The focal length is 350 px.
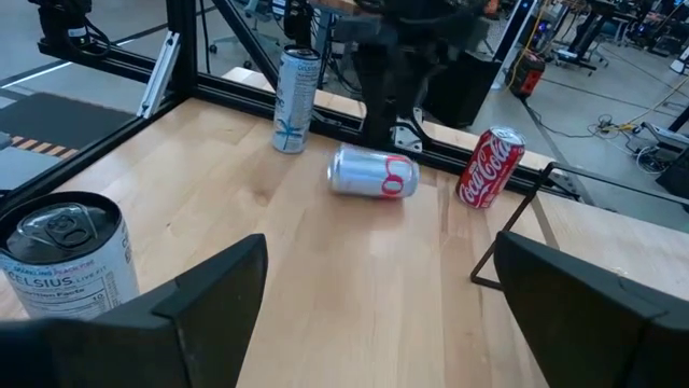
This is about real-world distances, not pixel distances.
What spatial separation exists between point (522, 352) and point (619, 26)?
6016 millimetres

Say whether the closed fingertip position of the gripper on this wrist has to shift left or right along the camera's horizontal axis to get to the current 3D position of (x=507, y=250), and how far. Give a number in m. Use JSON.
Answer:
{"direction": "right", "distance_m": 0.036}

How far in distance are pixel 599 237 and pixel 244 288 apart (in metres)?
0.333

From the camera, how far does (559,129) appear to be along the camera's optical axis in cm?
334.4

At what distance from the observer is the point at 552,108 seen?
3.798 meters

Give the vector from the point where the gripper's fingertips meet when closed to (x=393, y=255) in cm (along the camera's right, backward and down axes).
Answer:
(5.3, -32.8, 6.1)

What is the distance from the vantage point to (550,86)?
4.362 meters

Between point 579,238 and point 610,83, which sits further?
point 610,83

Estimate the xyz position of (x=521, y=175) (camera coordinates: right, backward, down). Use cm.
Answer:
(33.7, -65.3, -3.2)

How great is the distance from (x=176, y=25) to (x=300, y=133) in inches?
10.87

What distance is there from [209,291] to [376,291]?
0.337 m

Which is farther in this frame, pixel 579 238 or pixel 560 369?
pixel 579 238

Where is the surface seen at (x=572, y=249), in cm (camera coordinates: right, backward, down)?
(18.9, -28.4, 4.7)

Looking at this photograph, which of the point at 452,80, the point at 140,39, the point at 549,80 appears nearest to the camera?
the point at 452,80

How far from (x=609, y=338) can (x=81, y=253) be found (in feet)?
0.706

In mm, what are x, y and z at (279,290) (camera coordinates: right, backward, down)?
(-66, -363, 102)

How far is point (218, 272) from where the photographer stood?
7.7cm

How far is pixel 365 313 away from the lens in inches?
14.35

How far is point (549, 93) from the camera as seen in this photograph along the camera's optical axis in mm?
4203

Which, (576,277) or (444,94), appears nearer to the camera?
(576,277)

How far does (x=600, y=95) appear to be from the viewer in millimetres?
4527

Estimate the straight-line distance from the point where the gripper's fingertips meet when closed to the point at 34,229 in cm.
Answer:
18.5

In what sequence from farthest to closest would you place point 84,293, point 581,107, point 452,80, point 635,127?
point 581,107 → point 635,127 → point 452,80 → point 84,293

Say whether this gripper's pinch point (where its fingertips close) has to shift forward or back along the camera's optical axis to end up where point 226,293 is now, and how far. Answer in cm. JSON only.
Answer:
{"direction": "back", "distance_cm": 3.2}

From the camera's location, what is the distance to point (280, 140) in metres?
0.550

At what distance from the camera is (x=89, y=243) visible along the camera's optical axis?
0.599ft

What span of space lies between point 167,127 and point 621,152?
401.3 cm
